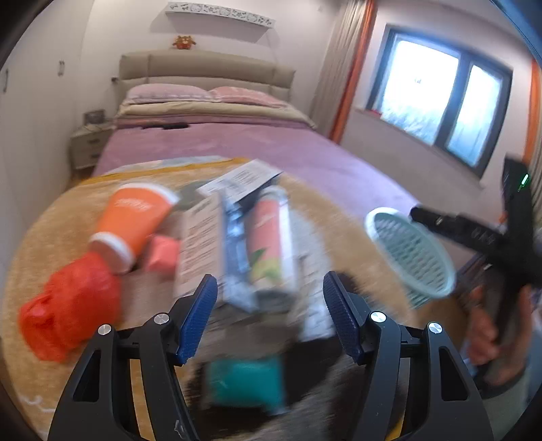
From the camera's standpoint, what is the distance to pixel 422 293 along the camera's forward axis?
0.27 m

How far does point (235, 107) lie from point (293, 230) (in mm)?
1467

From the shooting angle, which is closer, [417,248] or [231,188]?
[231,188]

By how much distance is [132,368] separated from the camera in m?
0.11

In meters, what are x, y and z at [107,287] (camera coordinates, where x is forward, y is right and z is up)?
(0.128, -0.137, -0.052)

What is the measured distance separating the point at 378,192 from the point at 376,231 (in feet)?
2.10

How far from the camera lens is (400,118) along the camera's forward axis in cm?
168.7

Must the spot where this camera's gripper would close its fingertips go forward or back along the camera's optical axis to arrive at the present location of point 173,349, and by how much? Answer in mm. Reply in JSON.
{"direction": "back", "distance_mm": 70}

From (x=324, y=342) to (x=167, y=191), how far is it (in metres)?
0.25

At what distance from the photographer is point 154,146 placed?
0.87 m

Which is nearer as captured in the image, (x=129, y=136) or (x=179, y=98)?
(x=129, y=136)

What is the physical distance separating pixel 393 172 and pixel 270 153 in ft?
4.75

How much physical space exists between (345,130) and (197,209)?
8.159ft

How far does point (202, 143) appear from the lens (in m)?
0.99

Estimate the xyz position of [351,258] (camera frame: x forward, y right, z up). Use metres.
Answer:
(0.269, 0.111, -0.046)

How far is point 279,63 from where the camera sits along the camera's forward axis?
6.320ft

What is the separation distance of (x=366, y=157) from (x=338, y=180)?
4.520ft

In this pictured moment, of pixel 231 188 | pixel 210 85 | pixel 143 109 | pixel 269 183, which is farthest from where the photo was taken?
pixel 210 85

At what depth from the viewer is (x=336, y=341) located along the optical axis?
17.7 centimetres

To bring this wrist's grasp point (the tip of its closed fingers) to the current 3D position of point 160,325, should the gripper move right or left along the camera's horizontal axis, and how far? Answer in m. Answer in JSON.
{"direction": "left", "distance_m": 0.043}

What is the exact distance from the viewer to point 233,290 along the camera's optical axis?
13.3 cm

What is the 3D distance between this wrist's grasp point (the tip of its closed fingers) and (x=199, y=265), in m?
0.06

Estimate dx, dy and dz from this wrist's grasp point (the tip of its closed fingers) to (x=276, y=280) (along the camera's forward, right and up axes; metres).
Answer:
(0.031, 0.005, -0.009)

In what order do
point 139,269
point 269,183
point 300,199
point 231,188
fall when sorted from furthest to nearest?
1. point 300,199
2. point 269,183
3. point 231,188
4. point 139,269

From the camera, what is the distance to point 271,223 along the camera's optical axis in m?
0.22

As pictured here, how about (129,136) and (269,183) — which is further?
(129,136)

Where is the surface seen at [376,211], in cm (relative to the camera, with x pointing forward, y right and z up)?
(43.8, 24.2, 3.0)
